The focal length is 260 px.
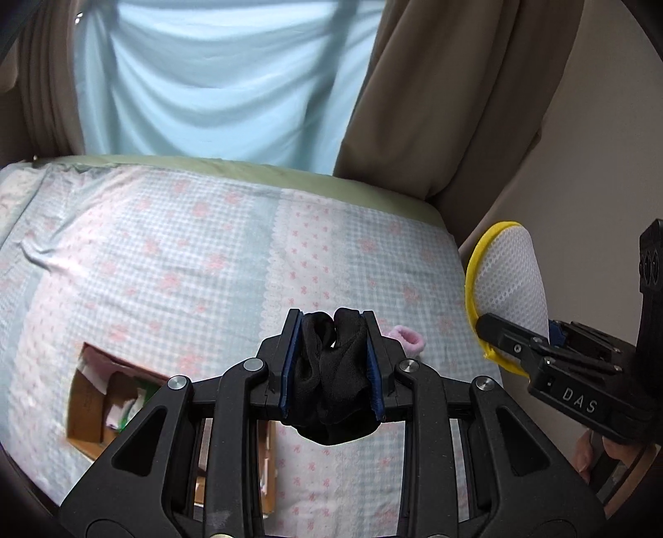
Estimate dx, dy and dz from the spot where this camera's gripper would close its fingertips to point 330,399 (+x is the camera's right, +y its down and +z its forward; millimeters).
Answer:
(0, 18, -49)

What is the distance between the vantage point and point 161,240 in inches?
19.14

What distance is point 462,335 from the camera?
0.528 m

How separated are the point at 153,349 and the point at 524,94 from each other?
44.24 inches

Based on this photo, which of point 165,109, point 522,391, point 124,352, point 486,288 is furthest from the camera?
point 165,109

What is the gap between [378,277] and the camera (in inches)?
22.76

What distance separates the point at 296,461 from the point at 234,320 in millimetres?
276

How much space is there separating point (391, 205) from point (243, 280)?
19.70 inches

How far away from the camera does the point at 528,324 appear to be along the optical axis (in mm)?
126

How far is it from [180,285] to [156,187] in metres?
0.339

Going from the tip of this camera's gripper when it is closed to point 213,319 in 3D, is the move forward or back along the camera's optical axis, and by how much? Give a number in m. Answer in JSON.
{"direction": "forward", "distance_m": 0.294}

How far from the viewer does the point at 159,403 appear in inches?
2.12

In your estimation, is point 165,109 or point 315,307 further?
point 165,109

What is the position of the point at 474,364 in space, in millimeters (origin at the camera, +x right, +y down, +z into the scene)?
(326, 255, 479)

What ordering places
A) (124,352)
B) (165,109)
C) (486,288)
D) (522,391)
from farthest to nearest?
(165,109), (522,391), (124,352), (486,288)

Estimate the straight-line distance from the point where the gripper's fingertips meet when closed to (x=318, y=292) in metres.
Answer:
0.390

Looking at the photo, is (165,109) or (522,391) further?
(165,109)

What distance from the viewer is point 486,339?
13.6 cm

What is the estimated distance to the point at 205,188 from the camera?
61.3cm

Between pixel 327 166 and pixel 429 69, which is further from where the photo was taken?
pixel 327 166

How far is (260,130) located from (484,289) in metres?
0.950

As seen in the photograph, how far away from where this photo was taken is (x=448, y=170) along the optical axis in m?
0.737

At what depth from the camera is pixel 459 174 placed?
754 mm

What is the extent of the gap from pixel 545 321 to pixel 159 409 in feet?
0.698

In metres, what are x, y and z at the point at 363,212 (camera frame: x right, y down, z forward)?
(0.087, -0.114, 0.703)

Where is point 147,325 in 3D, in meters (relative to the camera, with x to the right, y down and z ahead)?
(-0.344, 0.136, 0.371)

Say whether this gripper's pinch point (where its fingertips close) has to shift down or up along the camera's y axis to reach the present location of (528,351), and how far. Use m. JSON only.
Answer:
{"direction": "down", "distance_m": 0.018}
